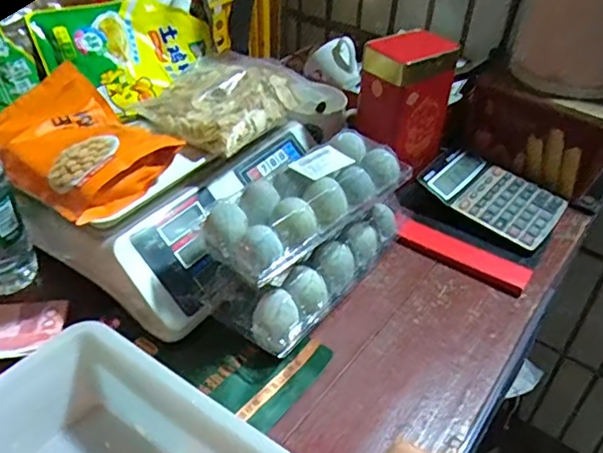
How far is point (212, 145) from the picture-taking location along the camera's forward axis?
61.9 cm

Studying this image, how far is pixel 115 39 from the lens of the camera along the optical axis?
0.688m

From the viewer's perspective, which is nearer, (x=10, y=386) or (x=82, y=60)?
(x=10, y=386)

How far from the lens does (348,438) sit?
48.7 cm

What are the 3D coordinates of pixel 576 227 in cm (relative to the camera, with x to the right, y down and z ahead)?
(37.2, 0.1, 74.6)

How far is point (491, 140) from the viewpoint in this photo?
2.748ft

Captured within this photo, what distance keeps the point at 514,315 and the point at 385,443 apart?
0.220 m

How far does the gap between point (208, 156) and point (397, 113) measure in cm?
25.1

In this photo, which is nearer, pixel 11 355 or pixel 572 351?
pixel 11 355

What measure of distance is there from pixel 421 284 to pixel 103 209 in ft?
1.161

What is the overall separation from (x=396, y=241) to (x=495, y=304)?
0.139 m

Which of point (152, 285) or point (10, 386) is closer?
point (10, 386)

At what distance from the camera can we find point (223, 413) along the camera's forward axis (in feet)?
1.320

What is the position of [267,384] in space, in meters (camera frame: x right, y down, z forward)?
(-0.032, 0.146, 0.515)

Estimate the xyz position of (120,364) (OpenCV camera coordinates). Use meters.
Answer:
(-0.148, 0.113, 0.455)

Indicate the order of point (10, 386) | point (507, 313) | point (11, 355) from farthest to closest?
1. point (507, 313)
2. point (11, 355)
3. point (10, 386)

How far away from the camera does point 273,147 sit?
0.710m

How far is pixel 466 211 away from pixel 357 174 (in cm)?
20.7

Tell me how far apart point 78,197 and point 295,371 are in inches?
10.21

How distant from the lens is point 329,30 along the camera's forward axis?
119.2 cm

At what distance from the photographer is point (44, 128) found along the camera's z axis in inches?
23.91

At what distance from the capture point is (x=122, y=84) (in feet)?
2.211

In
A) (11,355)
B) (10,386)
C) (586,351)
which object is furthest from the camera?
(586,351)
